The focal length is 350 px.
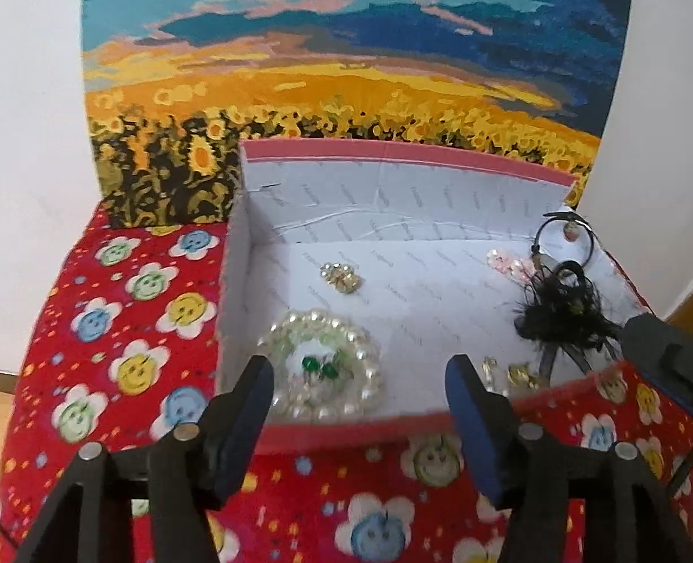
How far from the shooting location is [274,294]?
229mm

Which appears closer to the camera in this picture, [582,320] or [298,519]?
[298,519]

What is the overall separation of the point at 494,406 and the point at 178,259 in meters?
0.24

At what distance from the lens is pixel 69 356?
0.17m

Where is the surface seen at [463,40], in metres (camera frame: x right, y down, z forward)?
(0.090, -0.187, 0.208)

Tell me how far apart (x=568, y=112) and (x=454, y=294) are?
218 millimetres

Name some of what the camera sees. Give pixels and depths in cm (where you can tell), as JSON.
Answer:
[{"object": "red cloth", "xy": [361, 539], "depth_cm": 13.1}, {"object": "ring-shaped watch", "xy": [567, 235]}, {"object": "black feather clip", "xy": [564, 314], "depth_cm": 19.4}, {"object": "pearl bracelet", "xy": [361, 353]}, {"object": "sunflower painting", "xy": [350, 61], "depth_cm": 21.4}, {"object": "gold earring", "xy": [516, 373], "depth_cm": 20.2}]

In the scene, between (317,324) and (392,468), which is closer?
(392,468)

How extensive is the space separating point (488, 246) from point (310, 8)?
0.803 ft

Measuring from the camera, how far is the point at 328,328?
0.20m

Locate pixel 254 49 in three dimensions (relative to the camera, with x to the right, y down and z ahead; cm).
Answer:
(-6.6, -16.3, 19.7)

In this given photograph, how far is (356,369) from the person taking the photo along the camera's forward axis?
0.19m

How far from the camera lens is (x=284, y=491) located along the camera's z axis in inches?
5.71

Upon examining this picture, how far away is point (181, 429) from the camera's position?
0.243 feet

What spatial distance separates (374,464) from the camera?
0.16 metres

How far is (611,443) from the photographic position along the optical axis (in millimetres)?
166

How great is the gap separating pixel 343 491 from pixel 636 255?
0.66 metres

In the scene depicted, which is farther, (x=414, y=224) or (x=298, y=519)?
(x=414, y=224)
